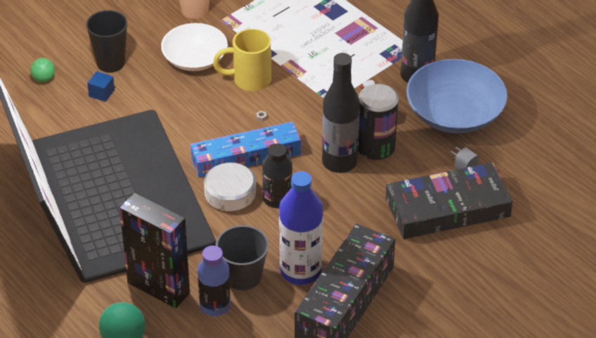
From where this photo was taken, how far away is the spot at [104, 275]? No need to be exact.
2.7 meters

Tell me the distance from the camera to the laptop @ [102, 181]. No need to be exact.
2.8 meters

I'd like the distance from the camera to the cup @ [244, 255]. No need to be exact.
2.7 meters

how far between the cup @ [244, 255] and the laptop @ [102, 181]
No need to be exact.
0.3 meters

